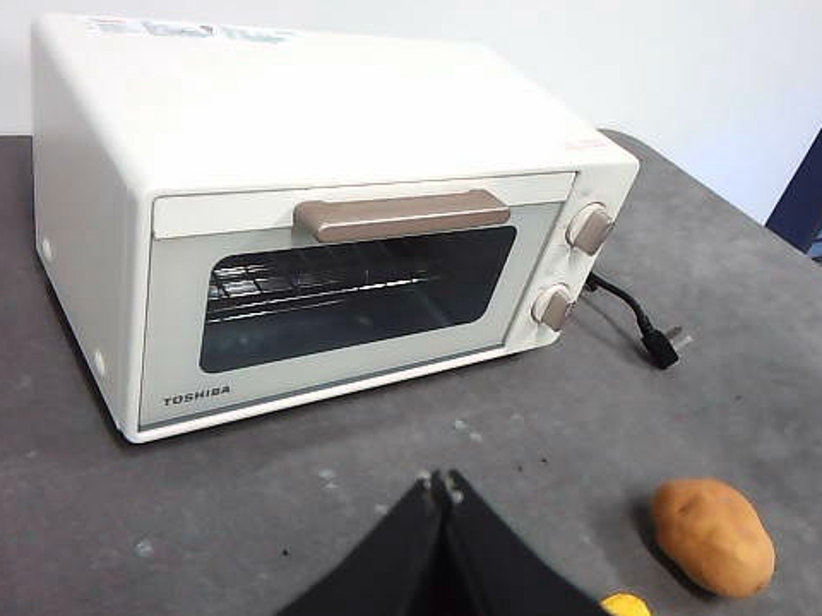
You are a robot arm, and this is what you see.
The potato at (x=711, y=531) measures 0.064 m across.
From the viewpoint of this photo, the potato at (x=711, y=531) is 0.513 m away.
